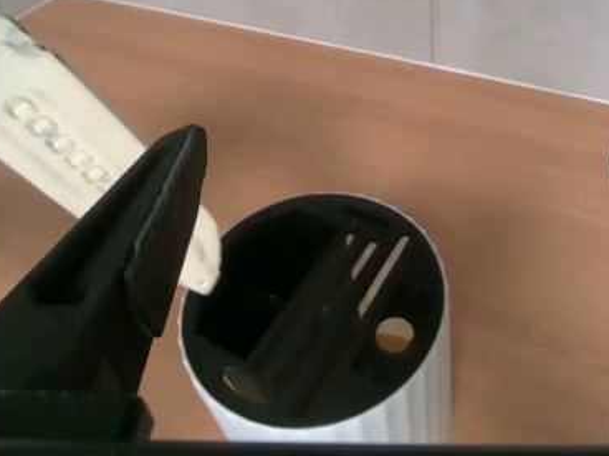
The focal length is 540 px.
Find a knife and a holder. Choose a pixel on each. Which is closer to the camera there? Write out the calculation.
Knife: at (28, 109), depth ≈ 19.9 cm
Holder: at (318, 316), depth ≈ 28.3 cm
Comparison: 19.9 < 28.3
Closer: knife
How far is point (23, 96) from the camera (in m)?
0.20
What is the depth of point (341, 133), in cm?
70.7
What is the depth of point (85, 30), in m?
0.98
